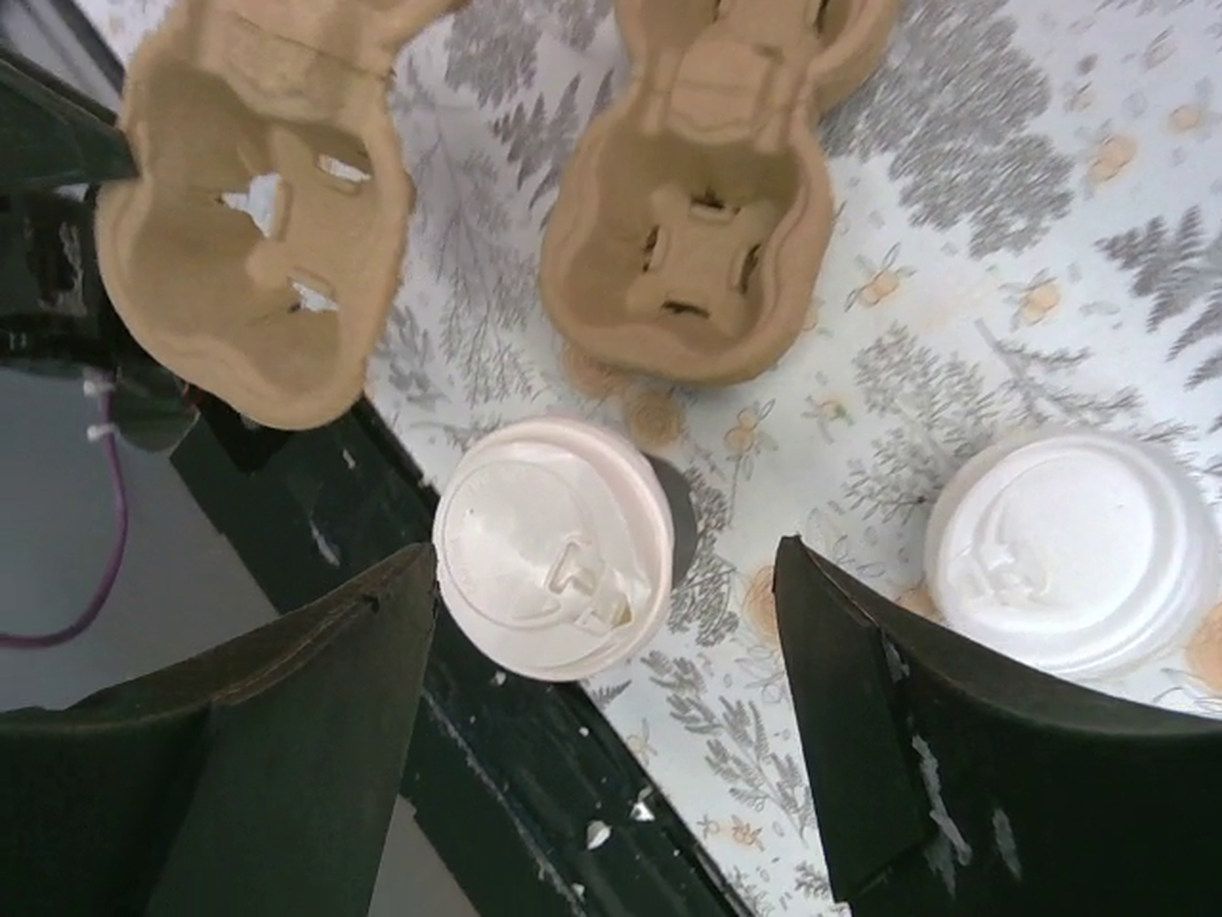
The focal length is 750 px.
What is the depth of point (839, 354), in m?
0.327
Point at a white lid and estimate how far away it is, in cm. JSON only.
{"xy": [554, 533], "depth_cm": 25.2}
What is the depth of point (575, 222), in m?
0.292
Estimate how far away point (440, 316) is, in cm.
39.8
